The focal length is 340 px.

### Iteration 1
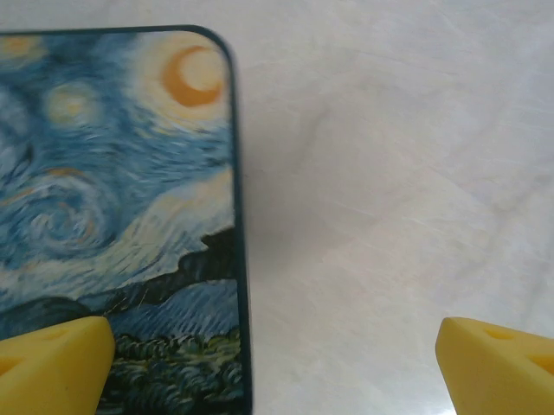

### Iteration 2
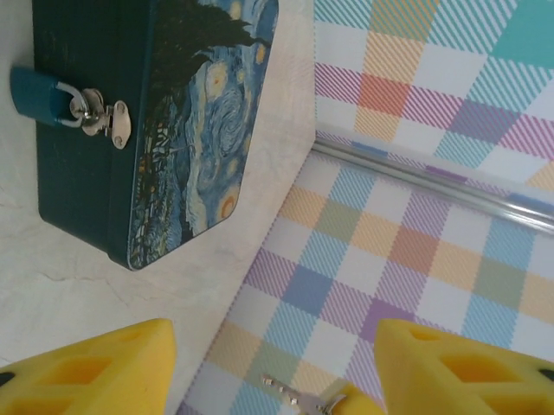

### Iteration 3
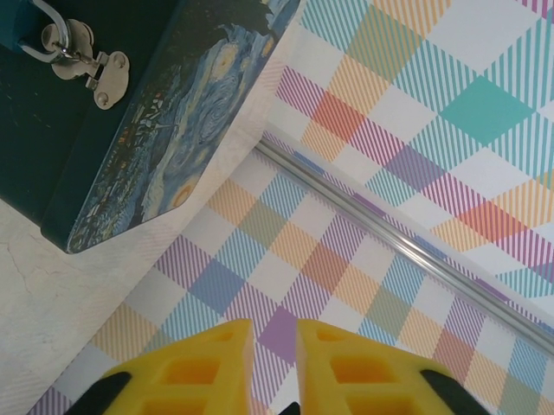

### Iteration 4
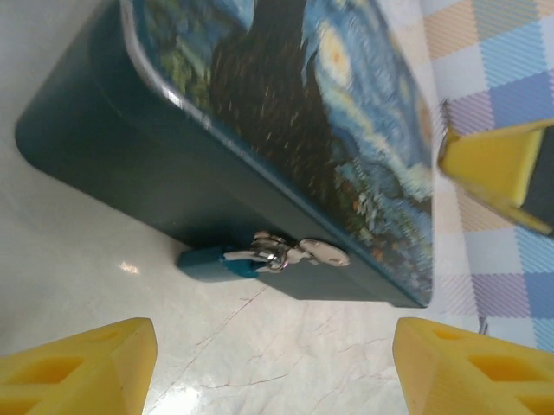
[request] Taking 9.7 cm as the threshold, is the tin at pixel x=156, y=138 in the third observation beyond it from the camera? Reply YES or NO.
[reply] YES
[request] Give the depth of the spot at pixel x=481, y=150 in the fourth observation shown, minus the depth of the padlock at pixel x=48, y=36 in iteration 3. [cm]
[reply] 3.1 cm
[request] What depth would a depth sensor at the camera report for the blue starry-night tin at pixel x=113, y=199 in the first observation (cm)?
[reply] 9.2 cm
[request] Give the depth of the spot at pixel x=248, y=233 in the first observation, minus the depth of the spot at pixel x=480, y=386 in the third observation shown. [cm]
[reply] -58.3 cm
